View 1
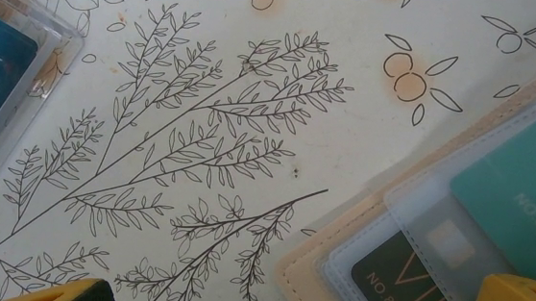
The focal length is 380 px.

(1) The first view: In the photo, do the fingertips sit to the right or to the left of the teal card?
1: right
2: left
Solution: 2
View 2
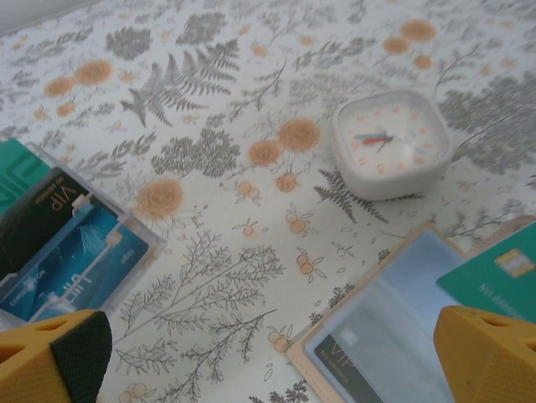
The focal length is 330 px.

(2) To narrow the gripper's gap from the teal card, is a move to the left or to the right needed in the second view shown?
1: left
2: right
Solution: 1
